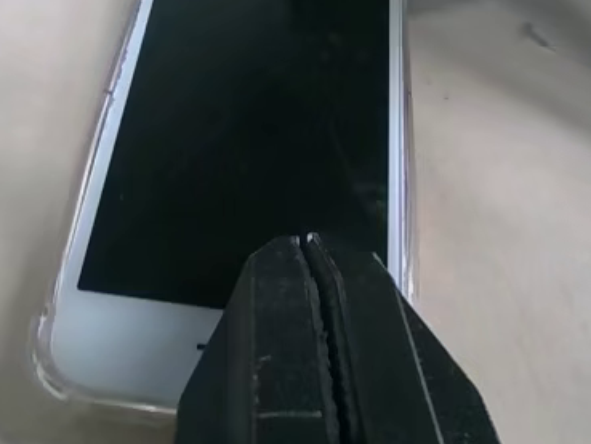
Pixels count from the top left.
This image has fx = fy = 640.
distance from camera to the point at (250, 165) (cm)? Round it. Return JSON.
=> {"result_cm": 12}
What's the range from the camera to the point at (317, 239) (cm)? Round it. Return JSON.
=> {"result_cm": 10}
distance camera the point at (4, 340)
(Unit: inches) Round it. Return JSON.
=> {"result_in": 4}
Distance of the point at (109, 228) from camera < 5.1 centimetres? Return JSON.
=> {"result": false}
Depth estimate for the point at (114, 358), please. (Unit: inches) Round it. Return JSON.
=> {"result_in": 4}
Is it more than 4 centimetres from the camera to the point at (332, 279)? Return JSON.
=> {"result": true}
